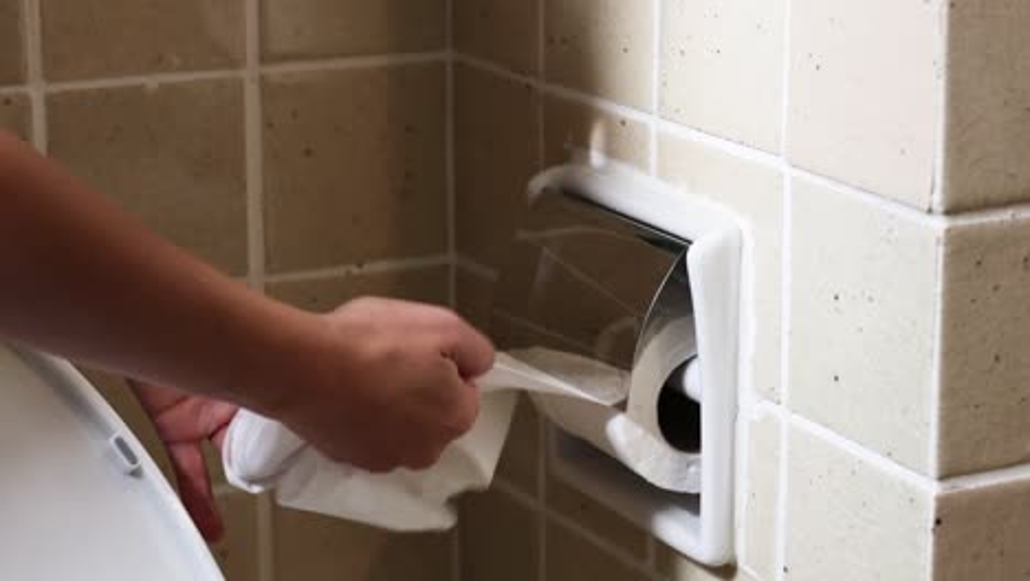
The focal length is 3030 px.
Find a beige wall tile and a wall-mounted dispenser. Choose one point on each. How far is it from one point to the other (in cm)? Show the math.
Beige wall tile: pixel (863, 320), depth ≈ 111.5 cm
Wall-mounted dispenser: pixel (639, 331), depth ≈ 120.8 cm
Offset in the image plane ≈ 7.9 cm
Depth offset = 120.8 - 111.5 = 9.3 cm
Straight-line distance = √(offset in the image plane² + depth offset²) = √(7.9² + 9.3²) = 12.2 cm
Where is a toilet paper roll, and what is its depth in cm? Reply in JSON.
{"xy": [639, 406], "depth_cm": 120.9}
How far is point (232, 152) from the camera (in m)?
1.344
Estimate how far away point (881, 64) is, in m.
1.091
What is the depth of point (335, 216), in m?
1.374
